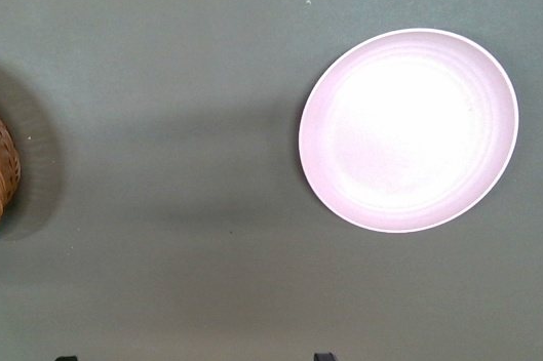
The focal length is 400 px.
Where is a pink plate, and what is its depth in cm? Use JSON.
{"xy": [411, 118], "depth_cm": 39.2}
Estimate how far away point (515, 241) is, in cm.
41.3
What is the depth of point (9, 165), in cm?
50.4
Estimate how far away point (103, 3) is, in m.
0.43
